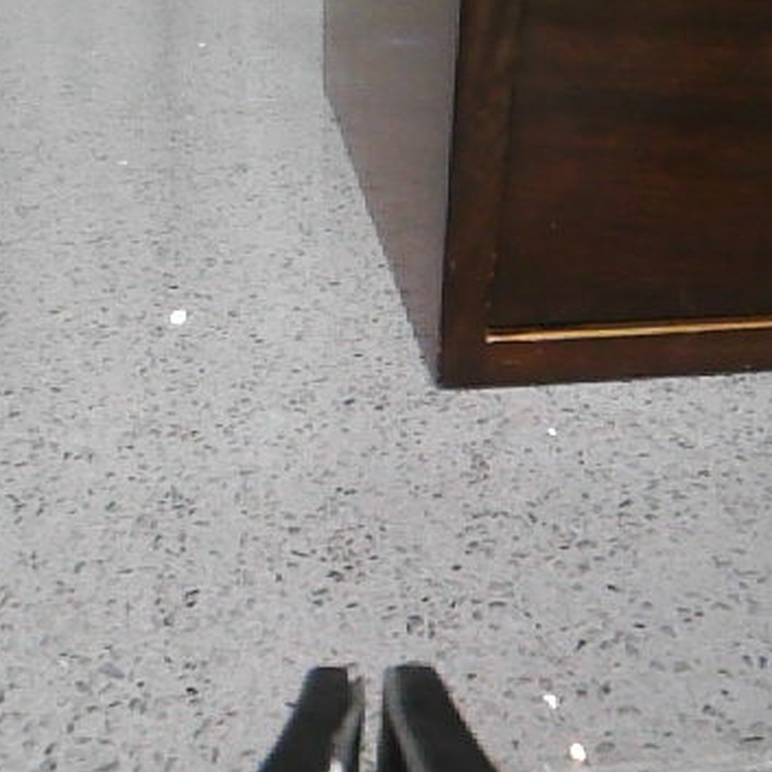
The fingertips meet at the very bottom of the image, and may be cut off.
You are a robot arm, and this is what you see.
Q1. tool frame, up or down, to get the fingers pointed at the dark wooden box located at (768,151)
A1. up

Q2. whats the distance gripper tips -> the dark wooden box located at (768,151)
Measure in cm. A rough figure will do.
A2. approximately 18 cm

